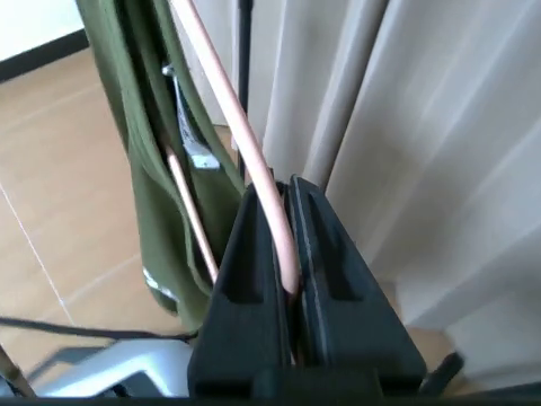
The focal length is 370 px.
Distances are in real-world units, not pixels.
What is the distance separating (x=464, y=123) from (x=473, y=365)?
758 mm

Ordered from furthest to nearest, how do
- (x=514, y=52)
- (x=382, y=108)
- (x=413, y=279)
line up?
(x=413, y=279)
(x=382, y=108)
(x=514, y=52)

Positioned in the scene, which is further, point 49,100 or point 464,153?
point 49,100

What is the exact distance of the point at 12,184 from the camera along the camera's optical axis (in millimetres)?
1273

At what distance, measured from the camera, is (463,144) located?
66.5 centimetres

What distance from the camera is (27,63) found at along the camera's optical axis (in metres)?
1.540

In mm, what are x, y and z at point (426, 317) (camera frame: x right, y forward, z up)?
(434, 1044, -319)

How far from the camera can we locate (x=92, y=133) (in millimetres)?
1370

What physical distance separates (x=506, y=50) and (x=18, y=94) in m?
1.669

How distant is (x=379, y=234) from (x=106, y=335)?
83.6cm

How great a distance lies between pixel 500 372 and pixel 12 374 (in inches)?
41.99

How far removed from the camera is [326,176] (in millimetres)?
1028

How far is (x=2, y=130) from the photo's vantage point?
137.6 centimetres

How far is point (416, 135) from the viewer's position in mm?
735

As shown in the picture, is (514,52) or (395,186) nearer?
(514,52)

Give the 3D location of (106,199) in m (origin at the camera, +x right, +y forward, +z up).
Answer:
(-0.563, 1.244, 0.013)

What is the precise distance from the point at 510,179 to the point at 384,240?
434mm

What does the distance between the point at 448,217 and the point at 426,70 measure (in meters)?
0.311

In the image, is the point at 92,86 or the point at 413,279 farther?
the point at 92,86

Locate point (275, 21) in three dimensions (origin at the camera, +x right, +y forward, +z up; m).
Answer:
(0.011, 0.814, 0.399)

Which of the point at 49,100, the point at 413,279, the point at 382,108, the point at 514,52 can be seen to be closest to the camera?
the point at 514,52

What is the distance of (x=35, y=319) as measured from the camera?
1062 millimetres

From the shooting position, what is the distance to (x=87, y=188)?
49.68 inches
